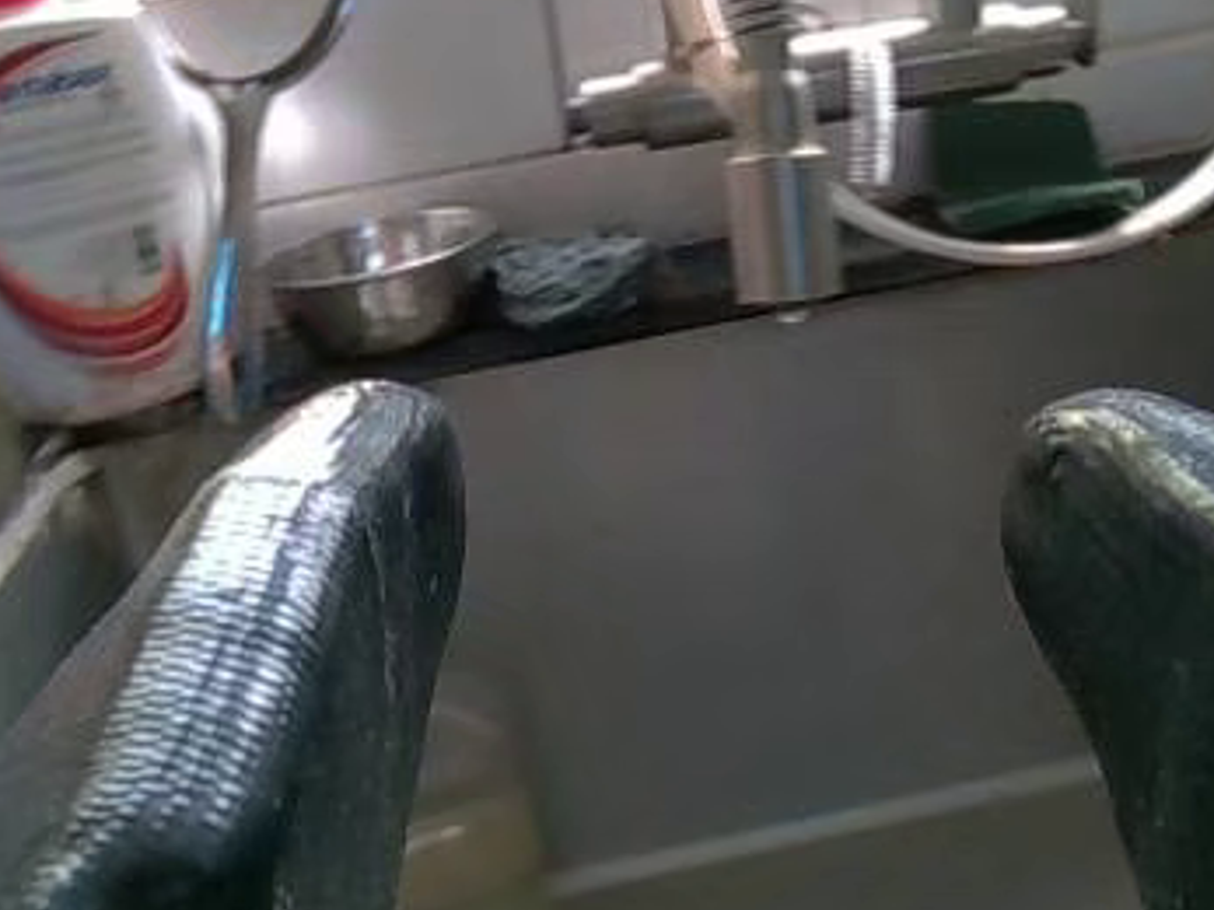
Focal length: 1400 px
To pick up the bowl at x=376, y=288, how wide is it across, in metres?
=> About 0.070 metres across.
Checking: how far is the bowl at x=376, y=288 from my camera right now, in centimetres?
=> Around 46.7 centimetres.
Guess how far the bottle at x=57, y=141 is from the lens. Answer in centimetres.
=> Looks like 44.4 centimetres.
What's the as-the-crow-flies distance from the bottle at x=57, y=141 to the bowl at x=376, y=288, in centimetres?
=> I'd say 11.1 centimetres.
